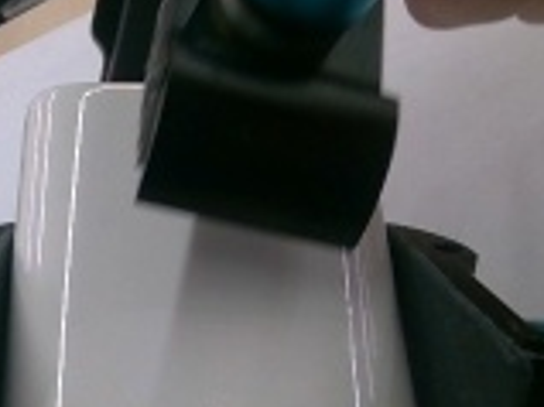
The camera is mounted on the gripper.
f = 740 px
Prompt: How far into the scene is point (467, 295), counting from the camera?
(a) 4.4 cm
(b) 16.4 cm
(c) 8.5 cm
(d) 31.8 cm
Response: c

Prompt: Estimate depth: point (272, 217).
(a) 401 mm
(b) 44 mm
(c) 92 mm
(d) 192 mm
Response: c

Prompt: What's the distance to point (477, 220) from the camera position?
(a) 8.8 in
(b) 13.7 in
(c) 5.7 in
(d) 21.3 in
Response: a

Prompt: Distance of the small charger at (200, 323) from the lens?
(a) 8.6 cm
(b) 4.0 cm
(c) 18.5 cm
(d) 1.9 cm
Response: a

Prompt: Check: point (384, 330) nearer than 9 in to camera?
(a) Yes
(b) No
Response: a

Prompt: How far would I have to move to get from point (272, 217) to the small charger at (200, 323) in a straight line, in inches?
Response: 0.6 in

